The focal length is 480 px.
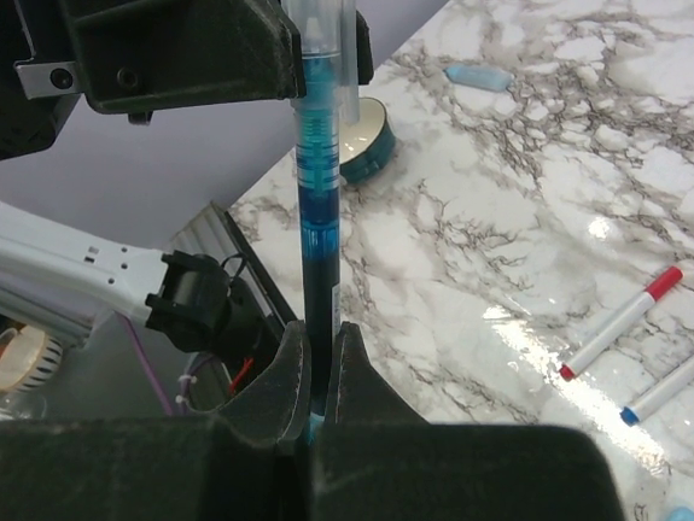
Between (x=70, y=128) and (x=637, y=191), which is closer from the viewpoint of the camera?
(x=637, y=191)

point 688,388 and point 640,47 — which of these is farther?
point 640,47

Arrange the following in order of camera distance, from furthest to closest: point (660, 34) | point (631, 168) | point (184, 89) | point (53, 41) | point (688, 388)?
point (660, 34)
point (631, 168)
point (688, 388)
point (53, 41)
point (184, 89)

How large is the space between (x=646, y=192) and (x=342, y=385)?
0.435 meters

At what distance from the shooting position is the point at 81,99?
1.997 ft

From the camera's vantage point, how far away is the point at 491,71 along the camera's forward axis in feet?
1.956

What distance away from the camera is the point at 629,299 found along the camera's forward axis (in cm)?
38.3

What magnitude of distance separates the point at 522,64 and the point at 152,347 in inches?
24.18

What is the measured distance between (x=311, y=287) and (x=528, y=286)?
359 millimetres

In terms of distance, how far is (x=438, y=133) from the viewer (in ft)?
1.953

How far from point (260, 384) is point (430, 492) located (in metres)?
0.068

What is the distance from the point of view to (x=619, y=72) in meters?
0.504

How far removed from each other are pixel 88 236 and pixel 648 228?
1.645ft

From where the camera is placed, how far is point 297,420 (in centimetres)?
7.7

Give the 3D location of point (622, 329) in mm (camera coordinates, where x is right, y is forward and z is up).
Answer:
(218, 370, -55)

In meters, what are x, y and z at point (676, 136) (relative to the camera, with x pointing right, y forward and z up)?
(0.305, 0.435, 0.114)

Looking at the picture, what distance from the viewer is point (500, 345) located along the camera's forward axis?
41.8 centimetres

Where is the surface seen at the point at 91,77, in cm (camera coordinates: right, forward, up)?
(-7.3, 13.5, 5.2)

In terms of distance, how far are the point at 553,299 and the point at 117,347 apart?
60.7 centimetres

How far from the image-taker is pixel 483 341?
0.428m

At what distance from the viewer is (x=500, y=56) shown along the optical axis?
0.612m

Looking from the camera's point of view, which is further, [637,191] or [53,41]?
[637,191]

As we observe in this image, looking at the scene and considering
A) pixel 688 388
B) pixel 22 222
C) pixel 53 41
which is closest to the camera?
pixel 53 41
